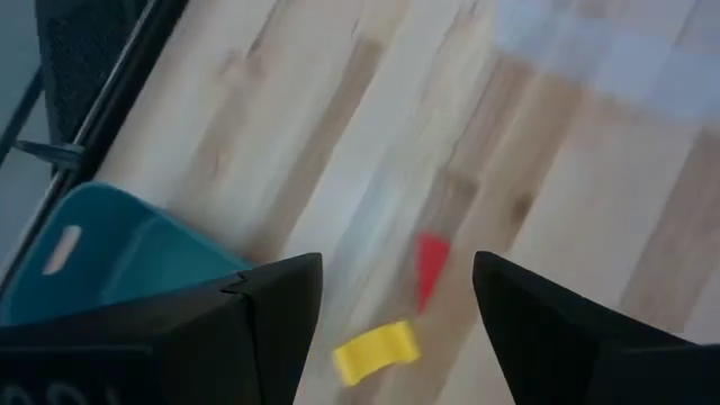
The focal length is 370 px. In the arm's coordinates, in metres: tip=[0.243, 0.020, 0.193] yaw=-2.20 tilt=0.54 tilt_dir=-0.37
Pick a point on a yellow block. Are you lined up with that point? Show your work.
Yellow block: pixel (386, 347)
Where the gripper would land: (414, 270)
Error right in the picture: about -0.022 m
Error up in the picture: about -0.058 m
Picture right, in the arm's axes = (cos(yaw), sin(yaw)) = (cos(-2.20), sin(-2.20)) = (-0.589, -0.808)
Picture up, in the arm's axes = (-sin(yaw), cos(yaw)) = (0.808, -0.589)
Move = error right * picture right + error up * picture up = -0.022 * (-0.589, -0.808) + (-0.058) * (0.808, -0.589) = (-0.034, 0.052) m
New position = tip + move = (0.243, 0.020) + (-0.034, 0.052) = (0.209, 0.072) m
Distance to move = sqrt((-0.034)^2 + 0.052^2) = 0.062 m
Lined up (within 0.02 m)? 0.062 >= 0.02, so no
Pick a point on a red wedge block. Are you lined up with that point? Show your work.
Red wedge block: pixel (433, 248)
Where the gripper would land: (414, 270)
Error right in the picture: about 0.016 m
Error up in the picture: about 0.018 m
Picture right, in the arm's axes = (cos(yaw), sin(yaw)) = (cos(-2.20), sin(-2.20)) = (-0.589, -0.808)
Picture up, in the arm's axes = (-sin(yaw), cos(yaw)) = (0.808, -0.589)
Move = error right * picture right + error up * picture up = 0.016 * (-0.589, -0.808) + 0.018 * (0.808, -0.589) = (0.005, -0.024) m
New position = tip + move = (0.243, 0.020) + (0.005, -0.024) = (0.248, -0.004) m
Distance to move = sqrt(0.005^2 + (-0.024)^2) = 0.025 m
Lined up (within 0.02 m)? 0.025 >= 0.02, so no
